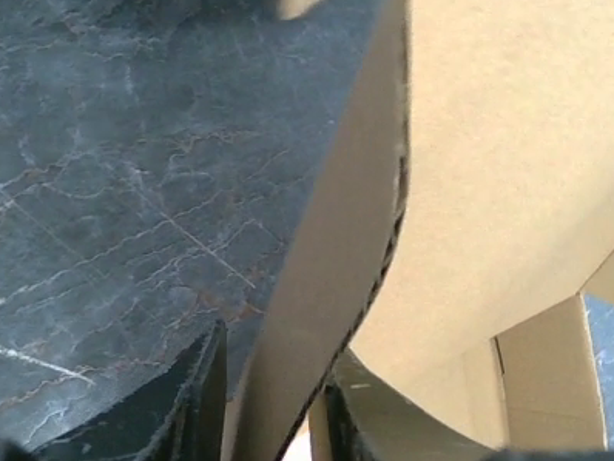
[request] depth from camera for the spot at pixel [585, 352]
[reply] It's 32.5 cm away.
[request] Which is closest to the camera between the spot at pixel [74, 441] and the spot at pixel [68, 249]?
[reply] The spot at pixel [74, 441] is closest.
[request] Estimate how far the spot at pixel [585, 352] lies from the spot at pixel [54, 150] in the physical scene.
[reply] Somewhere around 28.1 cm.
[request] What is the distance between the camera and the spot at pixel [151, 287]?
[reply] 26.2 cm or so.
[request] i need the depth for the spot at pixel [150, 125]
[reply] The depth is 26.6 cm.
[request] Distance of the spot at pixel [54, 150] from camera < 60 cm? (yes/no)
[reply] yes
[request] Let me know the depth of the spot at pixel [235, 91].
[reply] 29.5 cm, roughly.
